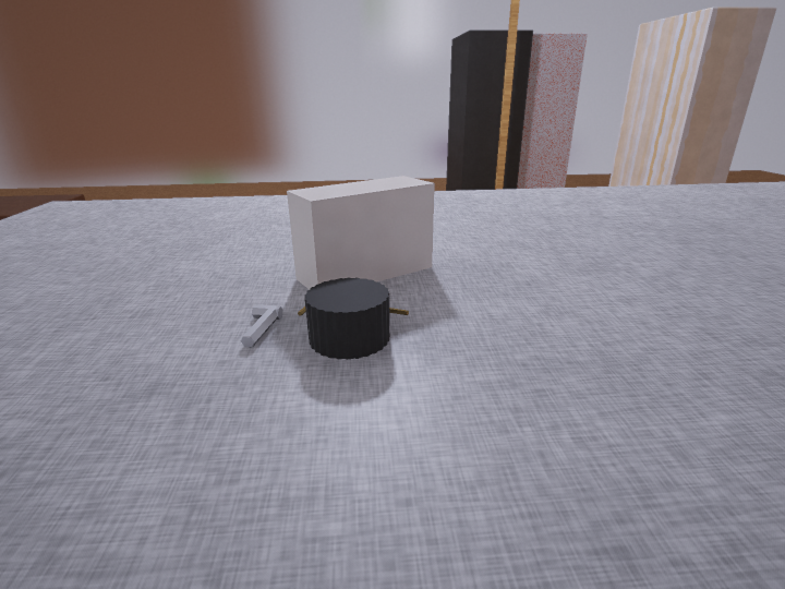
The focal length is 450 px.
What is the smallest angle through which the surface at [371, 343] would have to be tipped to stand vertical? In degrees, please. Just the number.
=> 0
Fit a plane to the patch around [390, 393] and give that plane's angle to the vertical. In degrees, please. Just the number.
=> 90
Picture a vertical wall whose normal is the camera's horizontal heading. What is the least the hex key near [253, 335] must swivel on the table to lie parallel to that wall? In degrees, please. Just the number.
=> 81
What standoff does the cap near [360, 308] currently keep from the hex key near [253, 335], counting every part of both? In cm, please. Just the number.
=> 2.7
